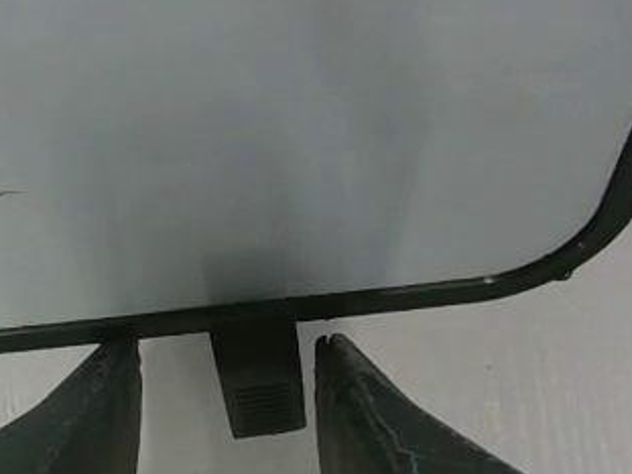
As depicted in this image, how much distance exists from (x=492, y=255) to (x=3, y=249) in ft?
0.23

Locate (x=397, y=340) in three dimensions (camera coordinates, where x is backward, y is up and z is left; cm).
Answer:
(-17.0, -2.0, -1.5)

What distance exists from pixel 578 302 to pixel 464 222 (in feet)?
0.19

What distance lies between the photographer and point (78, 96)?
100mm

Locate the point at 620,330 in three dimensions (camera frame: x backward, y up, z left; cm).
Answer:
(-17.6, -1.8, -5.9)

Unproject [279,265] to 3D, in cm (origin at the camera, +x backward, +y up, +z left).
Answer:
(-12.9, -0.4, 0.6)

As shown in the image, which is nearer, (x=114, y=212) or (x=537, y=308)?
(x=114, y=212)

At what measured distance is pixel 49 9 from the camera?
90 mm

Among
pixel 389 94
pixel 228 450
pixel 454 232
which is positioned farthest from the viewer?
pixel 228 450

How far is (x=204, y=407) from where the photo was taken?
0.536ft

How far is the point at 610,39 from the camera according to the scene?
0.11 m

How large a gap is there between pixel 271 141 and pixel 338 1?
0.069 ft

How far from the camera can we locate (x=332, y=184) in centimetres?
11.8

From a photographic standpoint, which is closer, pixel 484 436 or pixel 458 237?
pixel 458 237

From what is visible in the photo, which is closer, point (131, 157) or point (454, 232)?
point (131, 157)

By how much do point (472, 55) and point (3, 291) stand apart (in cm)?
7.3

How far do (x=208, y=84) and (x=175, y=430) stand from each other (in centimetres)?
8.2

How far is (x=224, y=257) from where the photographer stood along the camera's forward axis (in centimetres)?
12.6

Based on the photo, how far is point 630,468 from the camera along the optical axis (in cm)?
17.4

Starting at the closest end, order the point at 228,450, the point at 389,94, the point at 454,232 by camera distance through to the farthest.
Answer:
1. the point at 389,94
2. the point at 454,232
3. the point at 228,450

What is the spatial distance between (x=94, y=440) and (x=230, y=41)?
0.155 ft

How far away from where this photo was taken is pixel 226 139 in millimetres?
109

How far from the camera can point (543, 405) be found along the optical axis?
173mm
